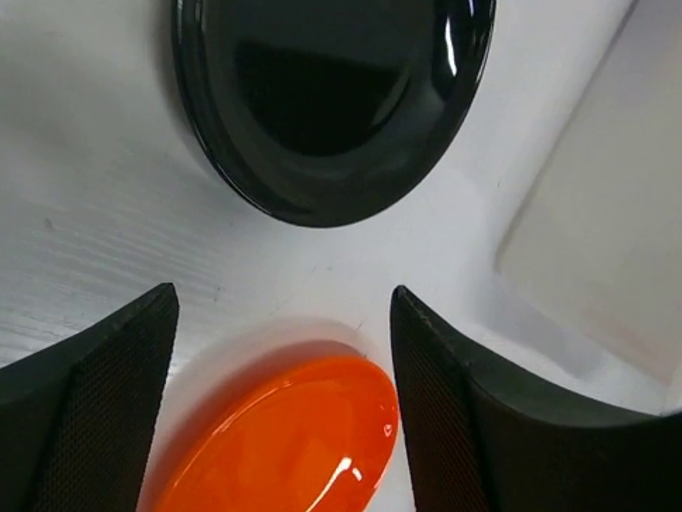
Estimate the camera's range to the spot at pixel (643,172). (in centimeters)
Looks like 30.3 centimeters.
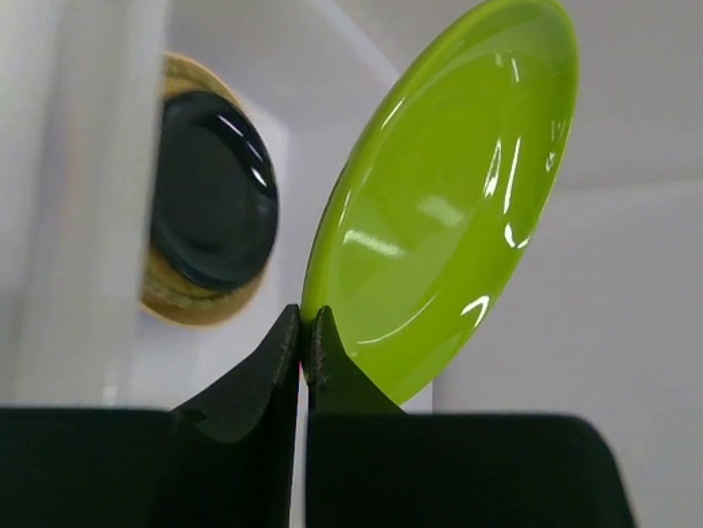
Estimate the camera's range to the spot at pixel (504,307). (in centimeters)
Looks like 88.1 centimeters.
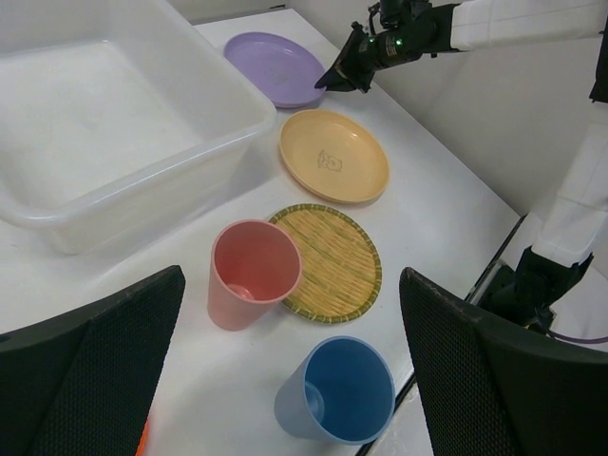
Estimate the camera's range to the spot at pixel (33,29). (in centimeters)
Looks like 52.2 centimeters.
